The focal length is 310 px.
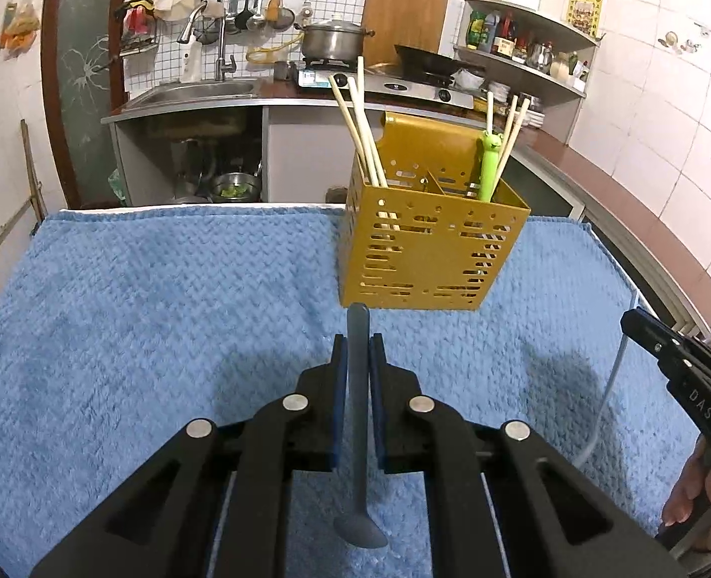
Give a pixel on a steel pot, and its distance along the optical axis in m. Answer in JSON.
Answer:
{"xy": [333, 39], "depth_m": 0.865}

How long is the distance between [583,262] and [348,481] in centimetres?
51.0

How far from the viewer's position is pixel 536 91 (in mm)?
1294

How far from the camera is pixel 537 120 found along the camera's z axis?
128.5cm

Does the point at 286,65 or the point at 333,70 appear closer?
the point at 333,70

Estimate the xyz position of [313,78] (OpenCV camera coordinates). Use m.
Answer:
(-0.148, -0.717, 0.879)

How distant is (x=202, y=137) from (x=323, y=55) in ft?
1.791

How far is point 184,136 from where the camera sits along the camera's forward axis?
2.991ft

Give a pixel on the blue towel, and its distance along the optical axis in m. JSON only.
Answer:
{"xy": [157, 325], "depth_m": 0.242}

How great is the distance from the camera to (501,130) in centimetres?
103.3

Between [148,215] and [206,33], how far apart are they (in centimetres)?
126.7

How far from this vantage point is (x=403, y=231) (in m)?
0.239

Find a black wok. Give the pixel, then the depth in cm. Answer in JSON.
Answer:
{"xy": [433, 64], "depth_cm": 97.1}

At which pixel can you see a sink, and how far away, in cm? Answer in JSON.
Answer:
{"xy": [197, 92], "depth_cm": 90.6}

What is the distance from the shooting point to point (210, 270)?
0.300 meters

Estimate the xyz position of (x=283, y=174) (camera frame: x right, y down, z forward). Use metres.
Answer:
(-0.282, -0.441, 1.127)

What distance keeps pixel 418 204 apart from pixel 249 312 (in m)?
0.175

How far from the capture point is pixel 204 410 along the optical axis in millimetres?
202

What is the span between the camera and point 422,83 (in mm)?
1002

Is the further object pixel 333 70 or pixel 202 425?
pixel 333 70

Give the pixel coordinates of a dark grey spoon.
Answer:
[359, 450]

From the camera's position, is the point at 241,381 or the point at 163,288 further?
the point at 163,288
